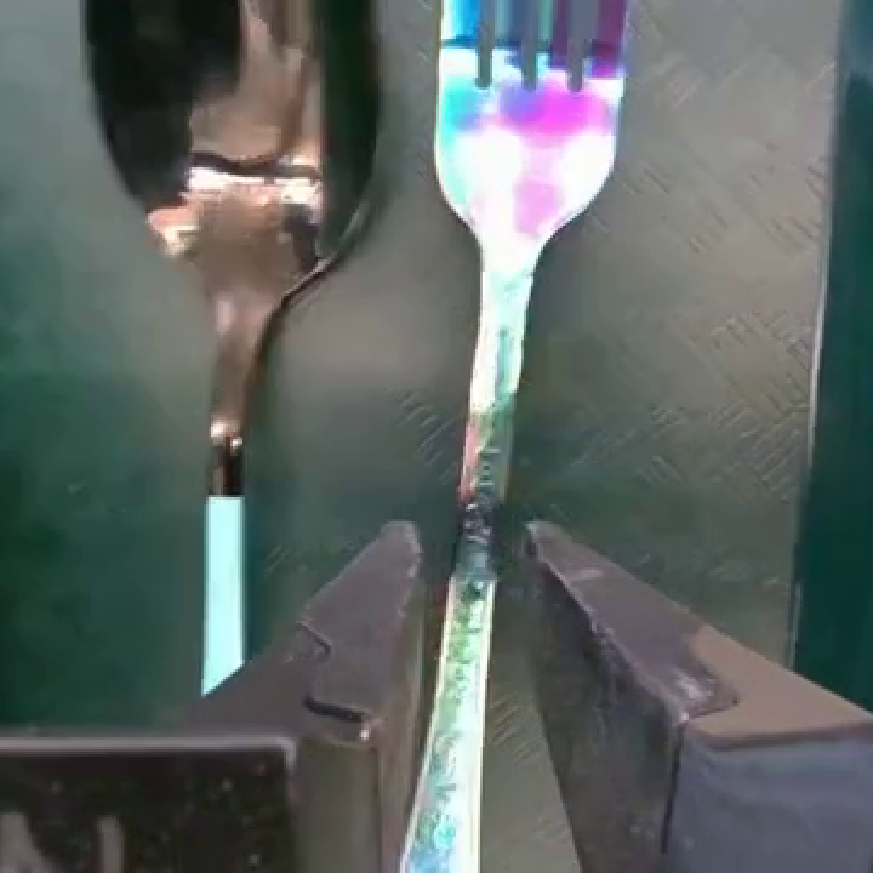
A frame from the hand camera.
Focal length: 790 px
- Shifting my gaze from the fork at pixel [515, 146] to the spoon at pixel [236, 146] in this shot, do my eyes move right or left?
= left
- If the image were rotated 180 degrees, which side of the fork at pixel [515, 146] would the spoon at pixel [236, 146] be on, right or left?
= right
